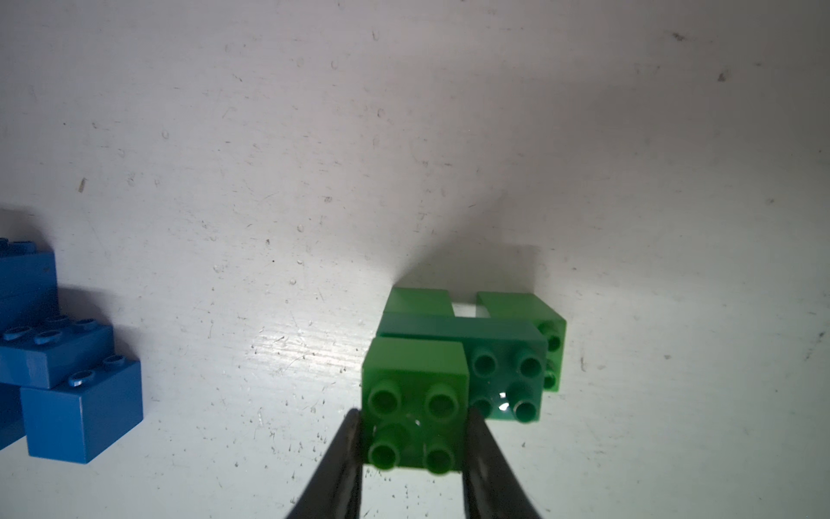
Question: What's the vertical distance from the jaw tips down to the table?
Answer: 7.3 cm

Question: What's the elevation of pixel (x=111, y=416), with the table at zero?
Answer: 1.8 cm

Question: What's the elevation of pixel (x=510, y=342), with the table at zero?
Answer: 5.7 cm

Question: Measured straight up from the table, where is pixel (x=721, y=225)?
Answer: 0.0 cm

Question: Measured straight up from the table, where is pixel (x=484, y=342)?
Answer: 5.7 cm

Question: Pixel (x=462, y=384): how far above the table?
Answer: 8.0 cm

